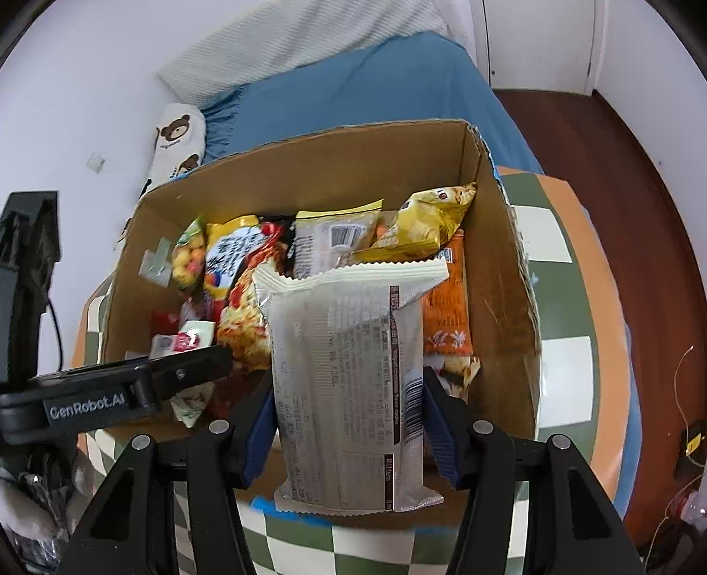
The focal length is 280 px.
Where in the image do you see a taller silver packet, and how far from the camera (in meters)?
[348,381], 0.096 meters

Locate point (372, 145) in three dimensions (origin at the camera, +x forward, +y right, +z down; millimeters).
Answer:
(205, 15, -114)

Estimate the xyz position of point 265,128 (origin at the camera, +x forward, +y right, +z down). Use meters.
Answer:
(1.007, -0.367, -0.679)

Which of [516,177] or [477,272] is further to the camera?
[516,177]

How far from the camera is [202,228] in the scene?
0.27 metres

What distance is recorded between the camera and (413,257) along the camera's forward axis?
0.720 feet

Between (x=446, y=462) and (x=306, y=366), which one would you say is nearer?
(x=446, y=462)

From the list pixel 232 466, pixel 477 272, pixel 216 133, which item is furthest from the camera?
pixel 216 133

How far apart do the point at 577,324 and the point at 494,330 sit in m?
0.13

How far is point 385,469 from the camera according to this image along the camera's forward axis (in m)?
0.09

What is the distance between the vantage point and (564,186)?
0.900 feet

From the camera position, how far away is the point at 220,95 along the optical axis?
4.083ft

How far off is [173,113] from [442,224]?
164.0 cm

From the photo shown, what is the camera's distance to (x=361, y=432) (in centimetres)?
9.4

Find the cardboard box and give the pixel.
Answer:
(506, 309)

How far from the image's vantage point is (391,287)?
9.8 cm

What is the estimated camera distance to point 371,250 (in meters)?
0.23

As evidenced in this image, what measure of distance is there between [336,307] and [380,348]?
21 millimetres

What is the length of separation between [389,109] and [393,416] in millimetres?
998
